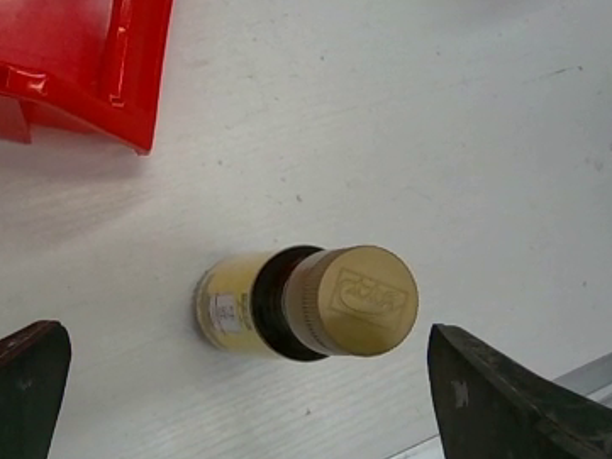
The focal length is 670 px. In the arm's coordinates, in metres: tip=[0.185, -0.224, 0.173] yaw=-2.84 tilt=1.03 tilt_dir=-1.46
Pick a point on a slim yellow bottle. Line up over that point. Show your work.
Slim yellow bottle: at (316, 304)
Where the gripper would land: (152, 340)
Offset right in the image: about 0.020 m
Offset up in the image: about 0.010 m
Image right, in the arm's axes = (cos(yaw), sin(yaw)) = (cos(-2.84), sin(-2.84)) = (-0.955, -0.297)
Image up, in the arm's axes = (-sin(yaw), cos(yaw)) = (0.297, -0.955)
Move = offset right * image right + offset up * image up = 0.020 * (-0.955, -0.297) + 0.010 * (0.297, -0.955) = (-0.016, -0.015) m
Target = tip + move = (0.185, -0.224) + (-0.016, -0.015) = (0.169, -0.239) m
Length of the move = sqrt((-0.016)^2 + (-0.015)^2) = 0.022 m
Lined up already (within 0.02 m)? 0.022 >= 0.02, so no
